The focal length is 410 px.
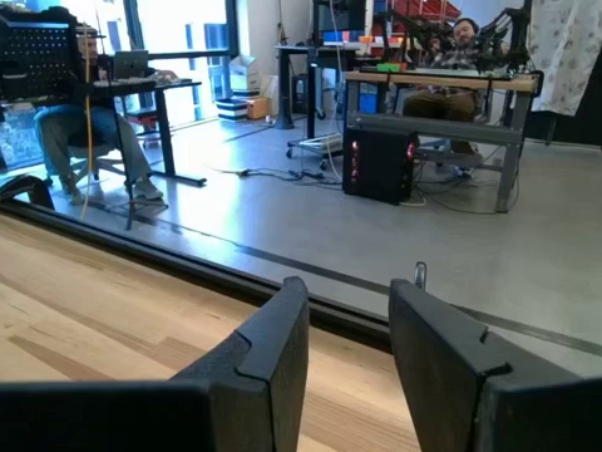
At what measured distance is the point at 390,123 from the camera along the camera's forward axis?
289.0cm

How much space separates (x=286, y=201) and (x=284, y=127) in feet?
7.68

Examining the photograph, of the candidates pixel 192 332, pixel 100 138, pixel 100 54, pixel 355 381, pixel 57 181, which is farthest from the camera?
pixel 57 181

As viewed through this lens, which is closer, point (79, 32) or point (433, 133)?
point (79, 32)

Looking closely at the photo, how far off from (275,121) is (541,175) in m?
3.29

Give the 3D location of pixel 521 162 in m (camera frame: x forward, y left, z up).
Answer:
(3.960, -2.202, 0.633)

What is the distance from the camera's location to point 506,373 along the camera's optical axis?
58 mm

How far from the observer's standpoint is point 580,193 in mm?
3148

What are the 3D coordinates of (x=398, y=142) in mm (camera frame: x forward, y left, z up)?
(2811, -681, 582)

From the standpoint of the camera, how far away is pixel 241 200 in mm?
3056

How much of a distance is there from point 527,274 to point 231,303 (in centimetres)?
211.2

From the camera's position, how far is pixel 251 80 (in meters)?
5.48

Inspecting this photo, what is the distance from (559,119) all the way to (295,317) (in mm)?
5529

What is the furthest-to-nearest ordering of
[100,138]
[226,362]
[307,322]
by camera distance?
[100,138] → [307,322] → [226,362]

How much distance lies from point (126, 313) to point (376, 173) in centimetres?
272.2

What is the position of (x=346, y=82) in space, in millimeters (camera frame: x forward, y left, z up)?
(3026, -346, 1074)

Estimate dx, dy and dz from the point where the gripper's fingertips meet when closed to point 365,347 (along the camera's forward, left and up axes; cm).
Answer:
(22.3, -3.9, -8.1)

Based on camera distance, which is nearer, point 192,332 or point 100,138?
point 192,332

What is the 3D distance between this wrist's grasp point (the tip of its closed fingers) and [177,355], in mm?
261

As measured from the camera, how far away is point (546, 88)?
4312 millimetres

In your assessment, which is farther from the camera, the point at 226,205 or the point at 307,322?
the point at 226,205

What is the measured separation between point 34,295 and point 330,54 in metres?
3.29

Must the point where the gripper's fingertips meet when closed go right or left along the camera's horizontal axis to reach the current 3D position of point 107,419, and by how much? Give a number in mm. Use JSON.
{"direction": "left", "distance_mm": 32}

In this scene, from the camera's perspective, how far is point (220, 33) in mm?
5237

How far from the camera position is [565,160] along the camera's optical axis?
4057 millimetres

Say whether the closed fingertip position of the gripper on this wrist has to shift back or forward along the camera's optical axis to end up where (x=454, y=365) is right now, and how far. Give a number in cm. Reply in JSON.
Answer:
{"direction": "back", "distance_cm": 4.2}

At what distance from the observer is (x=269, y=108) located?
18.103ft
